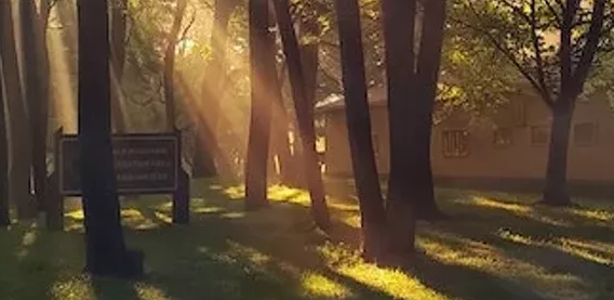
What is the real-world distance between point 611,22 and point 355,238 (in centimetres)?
1066

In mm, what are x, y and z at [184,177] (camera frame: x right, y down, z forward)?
(-2027, 445, 20367)

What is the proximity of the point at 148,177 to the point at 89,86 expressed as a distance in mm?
6219

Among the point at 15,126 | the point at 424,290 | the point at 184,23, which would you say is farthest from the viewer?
the point at 184,23

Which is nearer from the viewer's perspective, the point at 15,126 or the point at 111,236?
the point at 111,236

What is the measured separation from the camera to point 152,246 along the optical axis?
17191 mm

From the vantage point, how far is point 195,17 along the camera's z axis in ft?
139

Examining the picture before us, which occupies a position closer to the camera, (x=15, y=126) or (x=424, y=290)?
(x=424, y=290)

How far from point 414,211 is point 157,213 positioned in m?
10.5

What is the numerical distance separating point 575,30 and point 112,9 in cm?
1177

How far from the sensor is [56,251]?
16649mm

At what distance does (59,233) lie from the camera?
20.0 meters

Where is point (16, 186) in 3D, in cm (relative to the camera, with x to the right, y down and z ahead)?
(-637, 81, 2695)

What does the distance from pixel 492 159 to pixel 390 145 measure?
1010 inches

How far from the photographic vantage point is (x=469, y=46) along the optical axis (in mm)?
27554

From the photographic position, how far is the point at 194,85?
47.0m

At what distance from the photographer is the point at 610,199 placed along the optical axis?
30.2 m

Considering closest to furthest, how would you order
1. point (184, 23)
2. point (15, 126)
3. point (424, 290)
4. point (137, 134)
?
point (424, 290)
point (137, 134)
point (15, 126)
point (184, 23)

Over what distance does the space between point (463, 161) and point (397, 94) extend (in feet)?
90.8

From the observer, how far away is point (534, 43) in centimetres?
2716

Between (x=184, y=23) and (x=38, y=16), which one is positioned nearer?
(x=38, y=16)

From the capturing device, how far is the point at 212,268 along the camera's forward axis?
14.4 meters

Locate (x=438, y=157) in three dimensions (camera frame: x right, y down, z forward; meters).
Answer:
(4.61, 0.26, 43.63)
